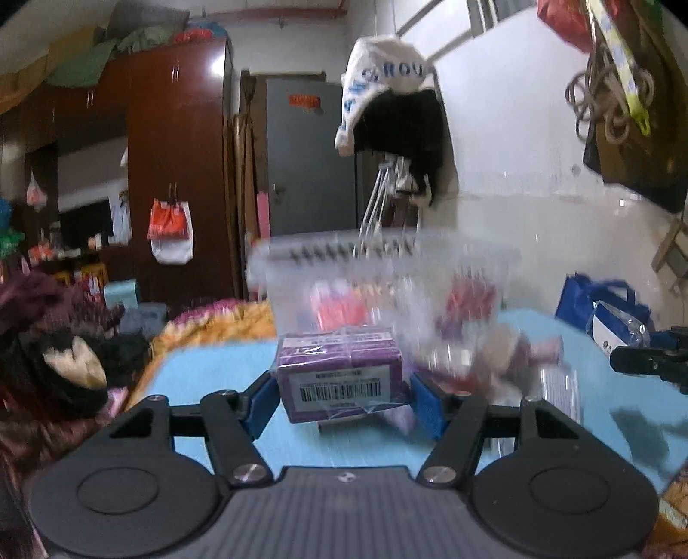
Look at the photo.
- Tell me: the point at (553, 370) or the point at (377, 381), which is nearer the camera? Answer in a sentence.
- Between the point at (553, 370) and the point at (377, 381), the one that comes first in depth is the point at (377, 381).
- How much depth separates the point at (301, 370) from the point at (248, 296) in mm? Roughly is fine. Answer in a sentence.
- Along the depth axis, the point at (248, 296) lies beyond the point at (301, 370) by 2384 mm.
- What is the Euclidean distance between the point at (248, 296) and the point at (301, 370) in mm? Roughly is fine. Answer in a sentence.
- Taking depth into account, the point at (248, 296) and the point at (301, 370) are 2501 mm apart.
